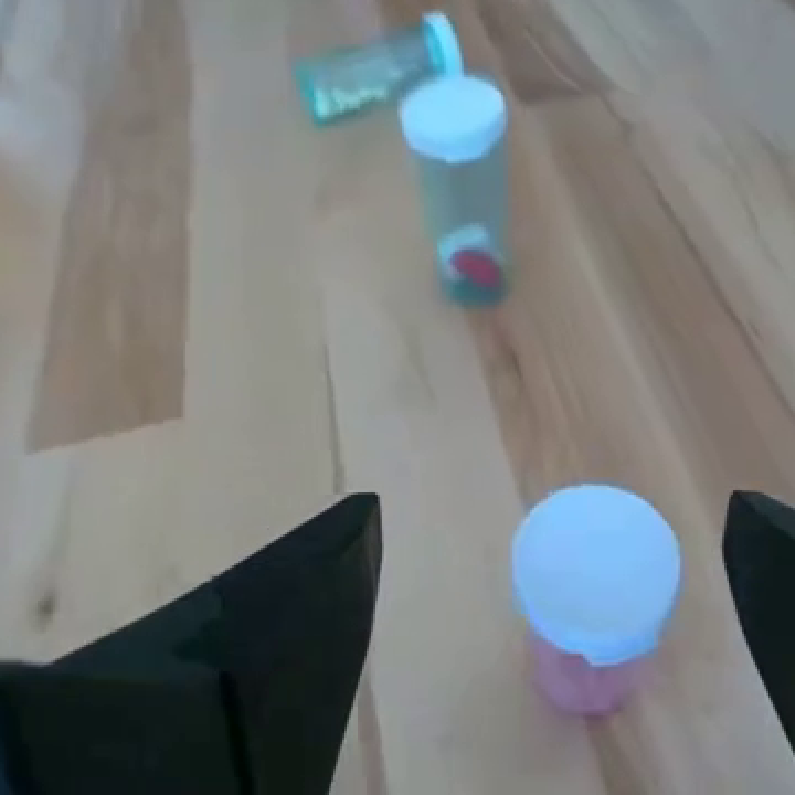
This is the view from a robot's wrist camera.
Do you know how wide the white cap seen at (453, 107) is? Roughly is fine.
27 millimetres
